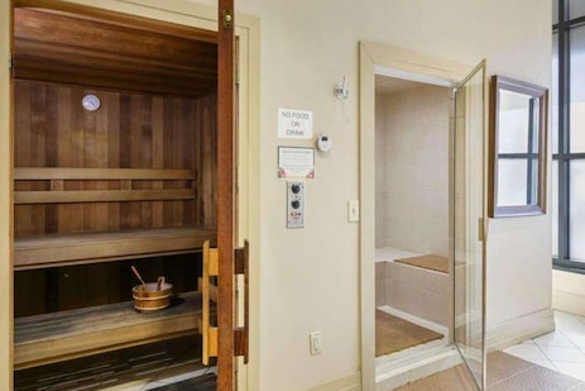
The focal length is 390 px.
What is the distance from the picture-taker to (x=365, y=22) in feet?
7.54

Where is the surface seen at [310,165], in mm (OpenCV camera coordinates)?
(99, -170, 2140)

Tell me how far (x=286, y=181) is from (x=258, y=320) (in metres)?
0.72

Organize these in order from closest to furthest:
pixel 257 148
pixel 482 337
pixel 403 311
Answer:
1. pixel 257 148
2. pixel 482 337
3. pixel 403 311

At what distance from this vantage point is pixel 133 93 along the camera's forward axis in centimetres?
355

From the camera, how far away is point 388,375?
2.57 meters

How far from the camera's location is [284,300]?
82.9 inches

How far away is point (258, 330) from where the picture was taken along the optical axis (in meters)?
2.02

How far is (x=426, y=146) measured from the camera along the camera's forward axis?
4.01 meters

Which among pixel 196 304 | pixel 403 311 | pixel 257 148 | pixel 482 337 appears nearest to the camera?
pixel 257 148

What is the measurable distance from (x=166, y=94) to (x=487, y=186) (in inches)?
113

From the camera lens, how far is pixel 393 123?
4.49 meters

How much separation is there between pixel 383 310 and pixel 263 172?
253cm

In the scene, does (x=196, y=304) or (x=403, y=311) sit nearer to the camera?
(x=196, y=304)

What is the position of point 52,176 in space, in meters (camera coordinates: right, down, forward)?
(-1.93, -0.16, 3.18)

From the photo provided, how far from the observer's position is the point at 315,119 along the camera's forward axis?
214cm

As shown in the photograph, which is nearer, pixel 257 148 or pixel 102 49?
pixel 257 148

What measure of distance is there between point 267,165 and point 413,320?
94.4 inches

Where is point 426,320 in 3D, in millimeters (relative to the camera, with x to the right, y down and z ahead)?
(1194, 1106, 3514)

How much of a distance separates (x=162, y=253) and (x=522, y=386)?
2.64m

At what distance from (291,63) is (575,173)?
354 cm

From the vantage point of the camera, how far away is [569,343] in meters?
3.19

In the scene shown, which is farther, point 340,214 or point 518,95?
point 518,95
